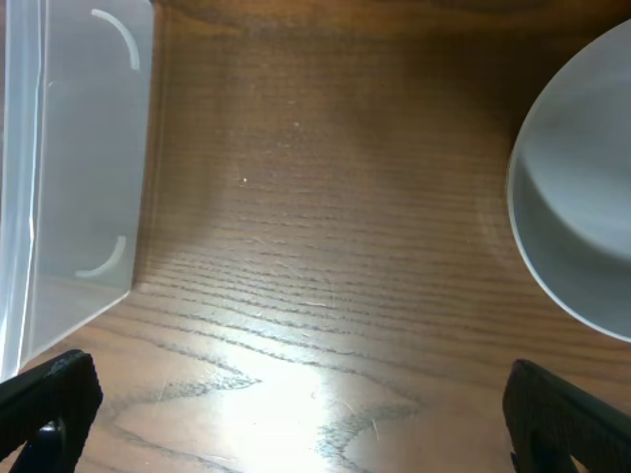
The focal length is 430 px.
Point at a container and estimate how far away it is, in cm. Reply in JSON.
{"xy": [615, 166], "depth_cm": 18.6}
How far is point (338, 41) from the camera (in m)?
0.203
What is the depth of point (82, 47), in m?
0.225
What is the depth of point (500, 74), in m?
0.192
